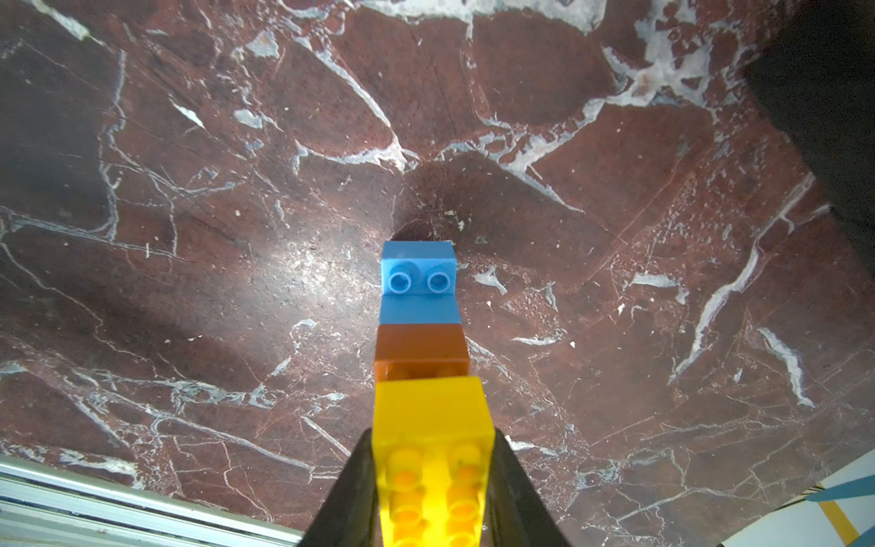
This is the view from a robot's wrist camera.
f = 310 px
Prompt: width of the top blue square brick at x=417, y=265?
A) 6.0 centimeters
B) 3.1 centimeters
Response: B) 3.1 centimeters

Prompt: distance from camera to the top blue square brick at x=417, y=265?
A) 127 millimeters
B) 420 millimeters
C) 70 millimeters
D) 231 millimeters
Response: A) 127 millimeters

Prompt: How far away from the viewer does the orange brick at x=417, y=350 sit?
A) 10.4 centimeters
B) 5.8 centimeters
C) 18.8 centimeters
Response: A) 10.4 centimeters

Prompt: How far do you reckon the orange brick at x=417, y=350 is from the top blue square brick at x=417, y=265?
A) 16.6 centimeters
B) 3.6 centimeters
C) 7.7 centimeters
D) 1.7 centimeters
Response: B) 3.6 centimeters

